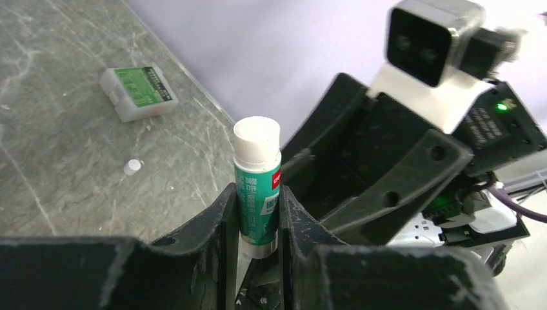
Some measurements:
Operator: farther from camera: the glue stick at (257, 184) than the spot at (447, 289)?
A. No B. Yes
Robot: B
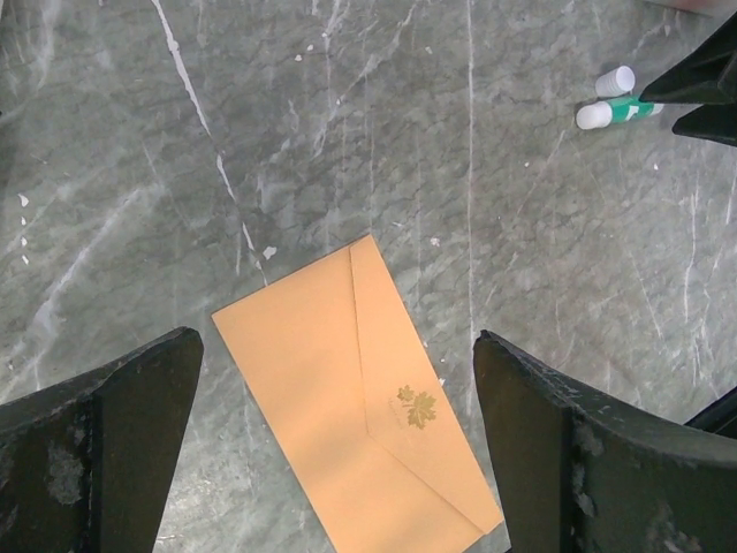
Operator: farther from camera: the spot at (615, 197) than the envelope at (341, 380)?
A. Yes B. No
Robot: A
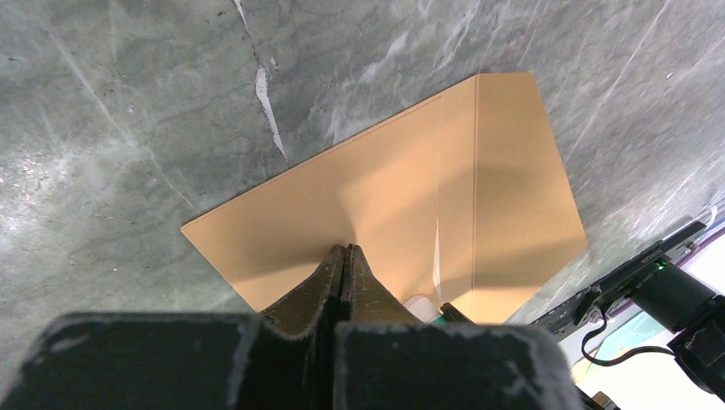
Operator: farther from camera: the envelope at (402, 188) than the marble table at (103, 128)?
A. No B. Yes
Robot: B
